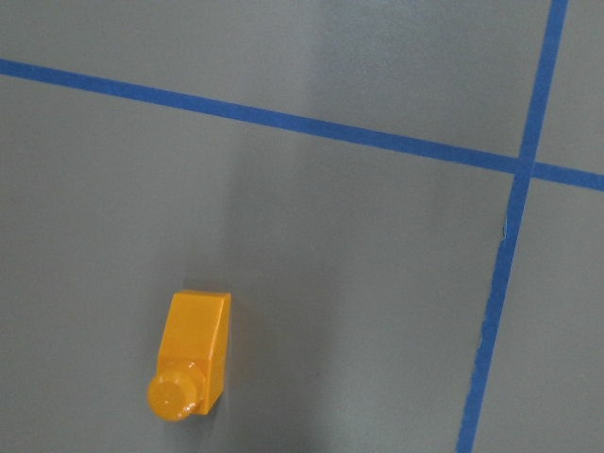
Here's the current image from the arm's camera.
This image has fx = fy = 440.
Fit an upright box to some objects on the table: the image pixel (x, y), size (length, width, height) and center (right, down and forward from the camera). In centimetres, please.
1. orange plastic block: [189, 378]; [6.3, 3.3, 5.6]; [-6.3, 7.1, 25.3] cm

